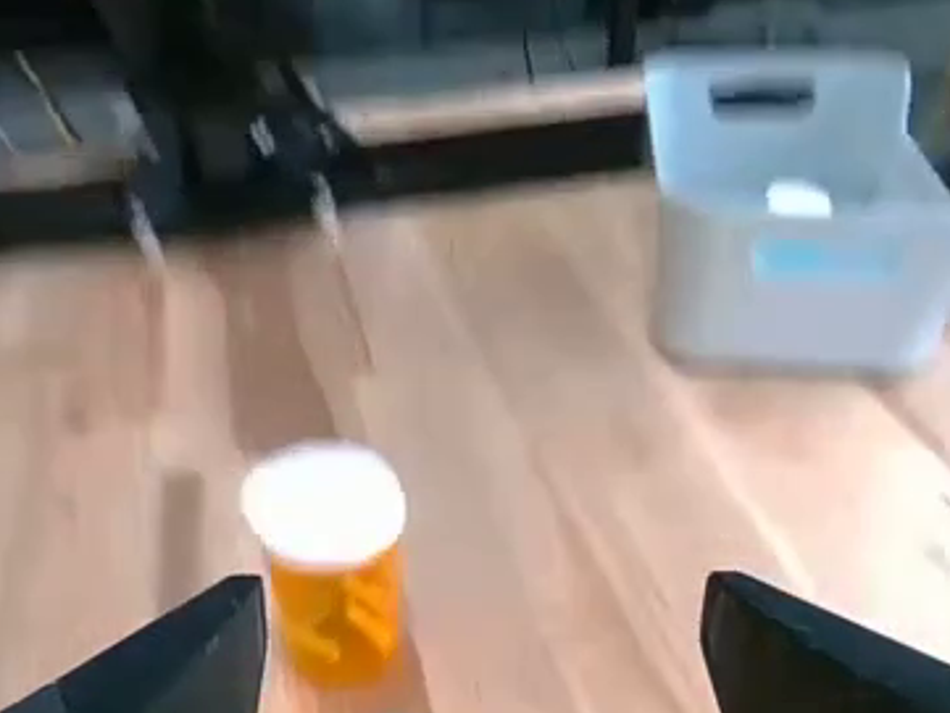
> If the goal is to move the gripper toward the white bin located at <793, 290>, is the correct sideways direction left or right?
right
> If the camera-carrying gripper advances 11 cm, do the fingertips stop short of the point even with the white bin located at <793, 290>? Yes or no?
Yes
